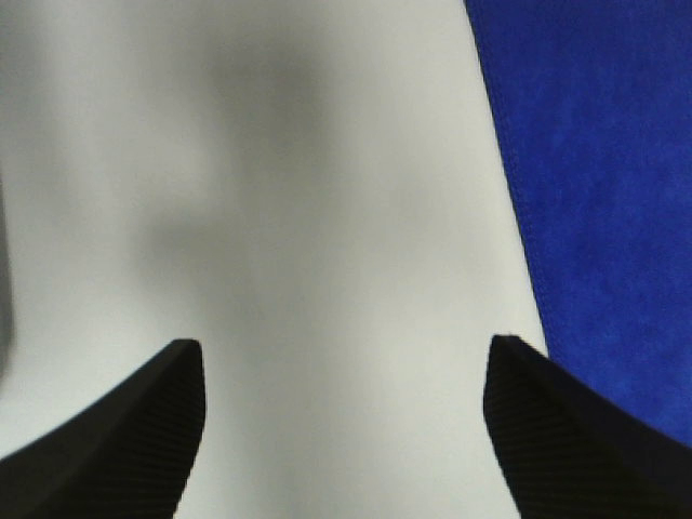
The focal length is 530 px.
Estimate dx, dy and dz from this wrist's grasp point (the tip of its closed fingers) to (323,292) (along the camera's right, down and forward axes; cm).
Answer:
(-0.8, -0.8, 10.3)

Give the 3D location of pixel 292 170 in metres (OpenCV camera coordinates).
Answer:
(-0.021, -0.026, 0.214)

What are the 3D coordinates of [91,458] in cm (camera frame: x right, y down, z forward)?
(-3.4, 3.0, 7.2)

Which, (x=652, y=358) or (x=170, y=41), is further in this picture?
(x=652, y=358)

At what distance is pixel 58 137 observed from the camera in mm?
195

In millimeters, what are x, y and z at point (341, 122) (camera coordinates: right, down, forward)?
(-1, -46, 215)

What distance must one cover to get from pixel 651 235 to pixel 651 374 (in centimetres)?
6.8

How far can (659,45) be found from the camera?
233 millimetres

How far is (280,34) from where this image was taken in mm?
205

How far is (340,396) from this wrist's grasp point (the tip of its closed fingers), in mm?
118

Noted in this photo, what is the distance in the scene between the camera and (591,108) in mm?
231

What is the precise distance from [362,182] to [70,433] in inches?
6.20

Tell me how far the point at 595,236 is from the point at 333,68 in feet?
0.45

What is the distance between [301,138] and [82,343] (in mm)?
116

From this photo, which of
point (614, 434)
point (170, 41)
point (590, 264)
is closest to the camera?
point (614, 434)

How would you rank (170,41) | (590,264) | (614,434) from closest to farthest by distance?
(614,434) < (170,41) < (590,264)

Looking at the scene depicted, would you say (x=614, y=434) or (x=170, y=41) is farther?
(x=170, y=41)

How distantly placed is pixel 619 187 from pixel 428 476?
15.6 centimetres

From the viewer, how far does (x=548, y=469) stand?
0.09 m

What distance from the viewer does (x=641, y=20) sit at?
0.752 feet

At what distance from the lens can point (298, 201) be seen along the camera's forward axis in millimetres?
216

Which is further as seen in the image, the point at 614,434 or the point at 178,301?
the point at 178,301

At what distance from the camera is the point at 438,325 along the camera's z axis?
0.24 meters

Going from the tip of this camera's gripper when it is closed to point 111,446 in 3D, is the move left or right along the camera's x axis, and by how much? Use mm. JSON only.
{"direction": "left", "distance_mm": 33}

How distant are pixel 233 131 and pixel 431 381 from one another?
13.8 cm

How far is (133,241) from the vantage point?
206mm

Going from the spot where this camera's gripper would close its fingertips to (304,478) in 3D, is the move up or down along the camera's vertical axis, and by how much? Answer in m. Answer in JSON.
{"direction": "down", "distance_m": 0.074}
